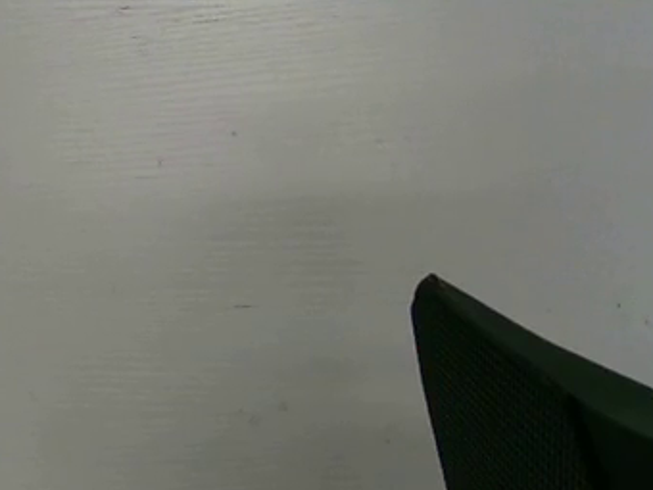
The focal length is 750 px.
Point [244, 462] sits 36 centimetres from the camera.
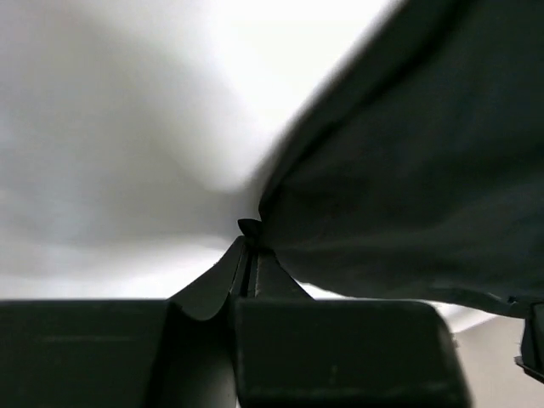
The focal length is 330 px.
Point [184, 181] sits 13 centimetres from the camera.
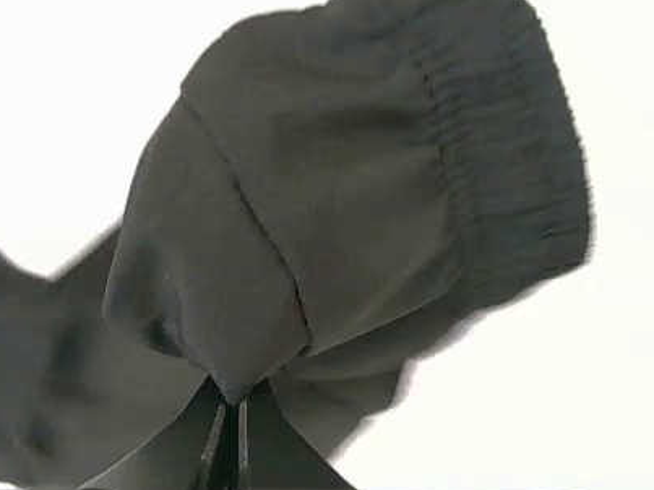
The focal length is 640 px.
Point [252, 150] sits 12 centimetres from the camera.
